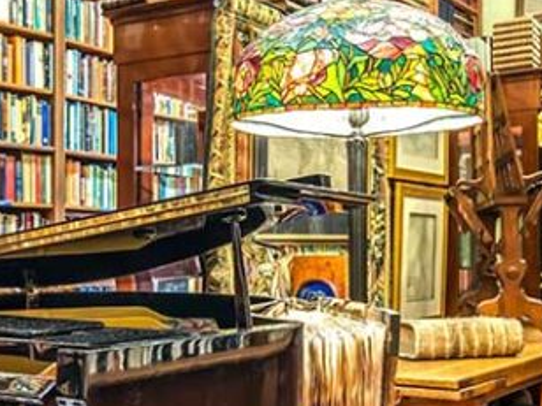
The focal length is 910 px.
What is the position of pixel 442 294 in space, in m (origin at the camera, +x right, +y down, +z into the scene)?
(0.80, 0.43, 4.26)

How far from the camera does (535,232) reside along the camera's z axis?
14.8 feet

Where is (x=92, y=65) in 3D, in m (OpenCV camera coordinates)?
(-0.82, -0.63, 4.21)

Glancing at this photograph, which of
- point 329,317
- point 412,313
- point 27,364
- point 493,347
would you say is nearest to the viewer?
point 27,364

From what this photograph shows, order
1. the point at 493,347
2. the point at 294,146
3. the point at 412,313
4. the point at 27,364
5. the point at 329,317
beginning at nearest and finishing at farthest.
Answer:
the point at 27,364 → the point at 329,317 → the point at 493,347 → the point at 294,146 → the point at 412,313

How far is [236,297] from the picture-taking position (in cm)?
145

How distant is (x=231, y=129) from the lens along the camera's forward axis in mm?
2715

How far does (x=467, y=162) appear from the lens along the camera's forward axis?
455cm

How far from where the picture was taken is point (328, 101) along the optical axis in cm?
184

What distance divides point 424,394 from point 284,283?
745 millimetres

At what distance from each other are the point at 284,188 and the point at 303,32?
0.62 m

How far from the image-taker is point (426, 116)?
2306mm

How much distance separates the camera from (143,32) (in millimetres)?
2881

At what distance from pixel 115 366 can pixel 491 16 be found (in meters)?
7.47

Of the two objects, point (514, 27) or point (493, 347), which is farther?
point (514, 27)

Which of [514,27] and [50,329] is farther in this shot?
[514,27]

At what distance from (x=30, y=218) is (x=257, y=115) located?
2.23m

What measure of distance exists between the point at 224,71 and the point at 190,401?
1.63 m

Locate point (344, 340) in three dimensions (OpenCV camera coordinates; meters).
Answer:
(0.13, 0.25, 1.65)

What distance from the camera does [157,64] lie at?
2.86 meters

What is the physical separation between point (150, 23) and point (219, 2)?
27 centimetres

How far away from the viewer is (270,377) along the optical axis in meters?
1.39

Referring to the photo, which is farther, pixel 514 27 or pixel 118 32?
pixel 514 27
